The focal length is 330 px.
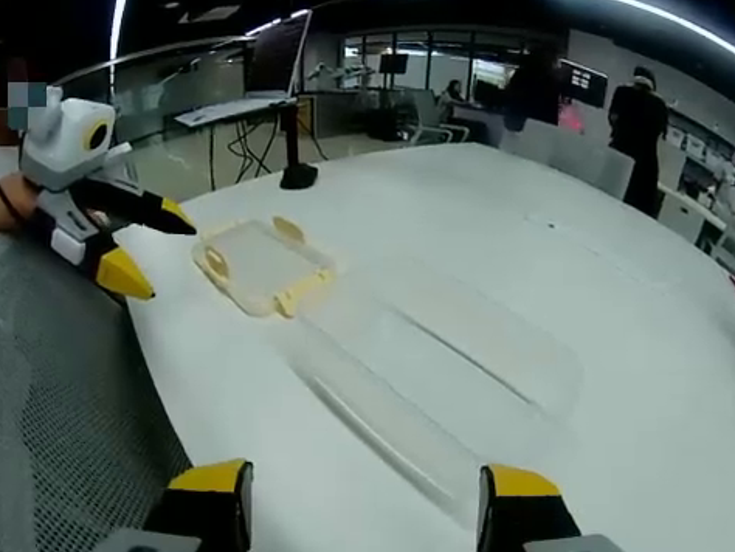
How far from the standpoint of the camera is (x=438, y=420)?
20.6 cm

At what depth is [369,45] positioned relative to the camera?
14.199 feet

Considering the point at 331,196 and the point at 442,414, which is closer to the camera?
the point at 442,414

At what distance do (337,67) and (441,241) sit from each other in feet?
17.429

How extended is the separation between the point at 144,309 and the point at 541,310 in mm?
419

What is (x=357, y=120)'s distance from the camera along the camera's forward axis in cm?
425.3

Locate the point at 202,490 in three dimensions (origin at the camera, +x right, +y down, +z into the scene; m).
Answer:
(-0.050, 0.063, 0.073)

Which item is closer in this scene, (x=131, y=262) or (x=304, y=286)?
(x=131, y=262)

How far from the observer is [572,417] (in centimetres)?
20.3

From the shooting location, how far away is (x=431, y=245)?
40.6cm

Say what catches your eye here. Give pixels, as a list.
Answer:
- clear container (433, 365)

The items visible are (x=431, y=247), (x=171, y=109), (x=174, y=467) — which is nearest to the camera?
(x=174, y=467)

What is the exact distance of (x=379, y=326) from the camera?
28.2cm

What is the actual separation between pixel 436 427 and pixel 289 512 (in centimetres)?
11.2

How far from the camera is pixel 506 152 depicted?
1.039 m

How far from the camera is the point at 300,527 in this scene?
0.140m

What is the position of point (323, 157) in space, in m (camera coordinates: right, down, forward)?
(-0.450, -1.240, 3.222)

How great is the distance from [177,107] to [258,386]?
5.162 m
